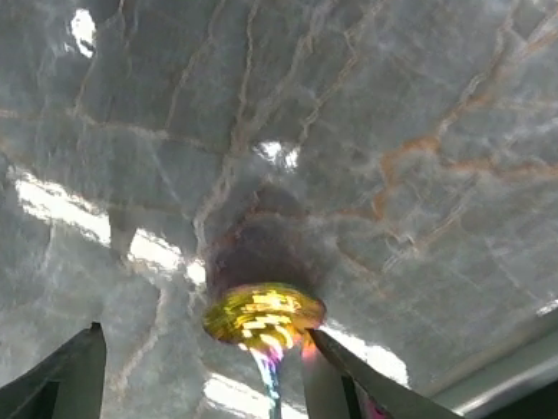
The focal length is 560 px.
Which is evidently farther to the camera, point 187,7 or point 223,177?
point 223,177

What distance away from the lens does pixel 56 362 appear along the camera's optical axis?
0.11 meters

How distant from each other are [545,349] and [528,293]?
30 mm

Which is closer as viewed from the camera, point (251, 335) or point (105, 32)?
point (105, 32)

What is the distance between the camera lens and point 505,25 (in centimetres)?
11.6

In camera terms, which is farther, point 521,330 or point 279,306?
point 521,330

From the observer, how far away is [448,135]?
0.13 m

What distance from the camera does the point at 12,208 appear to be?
0.450 ft

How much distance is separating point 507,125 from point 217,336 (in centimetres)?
9.2

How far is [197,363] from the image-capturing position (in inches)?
7.20

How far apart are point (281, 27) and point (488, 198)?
6.7cm

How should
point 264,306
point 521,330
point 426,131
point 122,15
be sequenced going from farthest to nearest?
point 521,330 > point 264,306 > point 426,131 > point 122,15

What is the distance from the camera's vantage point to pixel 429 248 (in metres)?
0.15

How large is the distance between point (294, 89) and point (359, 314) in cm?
7.7

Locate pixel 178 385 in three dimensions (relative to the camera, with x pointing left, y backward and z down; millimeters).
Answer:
(35, -191, 62)

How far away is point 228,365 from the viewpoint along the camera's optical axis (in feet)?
0.60

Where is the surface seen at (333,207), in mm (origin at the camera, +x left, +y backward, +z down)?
(-13, -143, 0)

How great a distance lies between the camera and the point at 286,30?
4.49 inches

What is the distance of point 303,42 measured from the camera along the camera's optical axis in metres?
0.12

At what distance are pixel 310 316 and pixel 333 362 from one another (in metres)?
0.04

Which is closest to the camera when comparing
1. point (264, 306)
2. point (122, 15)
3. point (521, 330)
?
point (122, 15)

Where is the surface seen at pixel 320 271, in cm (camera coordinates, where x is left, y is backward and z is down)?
(-1.1, -15.7, 1.7)

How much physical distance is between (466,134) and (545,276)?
0.06m
